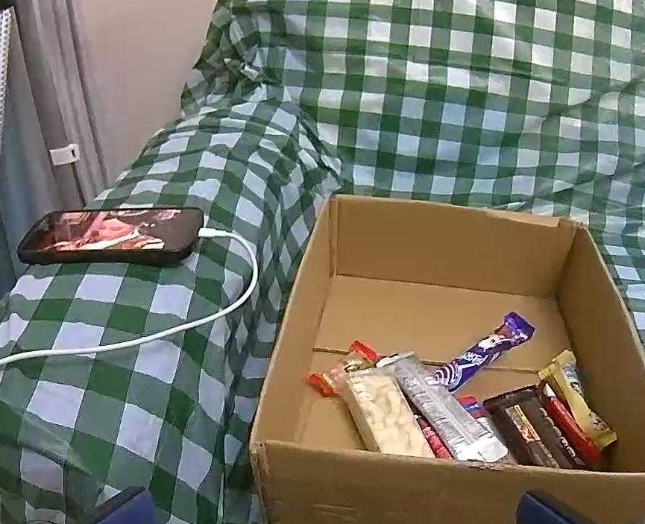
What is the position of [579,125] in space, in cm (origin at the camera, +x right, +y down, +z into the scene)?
(37.9, -21.8, 75.6)

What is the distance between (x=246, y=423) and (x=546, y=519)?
422mm

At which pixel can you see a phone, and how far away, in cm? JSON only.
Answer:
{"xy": [109, 235], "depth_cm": 45.5}

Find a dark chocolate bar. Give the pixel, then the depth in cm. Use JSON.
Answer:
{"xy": [535, 431], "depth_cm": 42.2}

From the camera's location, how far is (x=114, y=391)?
339 millimetres

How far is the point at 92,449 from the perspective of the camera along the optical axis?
303mm

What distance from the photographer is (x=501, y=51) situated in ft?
2.481

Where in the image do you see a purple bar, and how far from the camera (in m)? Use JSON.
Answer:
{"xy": [486, 345], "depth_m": 0.485}

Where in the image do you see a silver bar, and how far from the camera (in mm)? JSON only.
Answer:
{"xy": [449, 408], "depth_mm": 447}

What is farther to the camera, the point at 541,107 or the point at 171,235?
the point at 541,107

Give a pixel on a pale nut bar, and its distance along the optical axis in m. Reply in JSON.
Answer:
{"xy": [382, 412], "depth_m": 0.431}

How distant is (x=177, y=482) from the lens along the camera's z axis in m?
0.349

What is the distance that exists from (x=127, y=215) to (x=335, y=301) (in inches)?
9.51

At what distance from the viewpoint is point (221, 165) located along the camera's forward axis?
600mm

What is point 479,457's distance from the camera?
0.397 meters

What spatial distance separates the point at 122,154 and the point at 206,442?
89.7 cm

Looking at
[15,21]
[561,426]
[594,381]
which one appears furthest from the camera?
[15,21]

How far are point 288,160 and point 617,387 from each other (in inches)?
19.54

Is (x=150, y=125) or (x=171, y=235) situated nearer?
(x=171, y=235)

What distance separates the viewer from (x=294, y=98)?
817 millimetres

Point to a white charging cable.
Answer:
(166,333)

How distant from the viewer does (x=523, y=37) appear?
74.5 cm

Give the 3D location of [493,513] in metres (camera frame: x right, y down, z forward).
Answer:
(0.109, 0.157, 0.314)
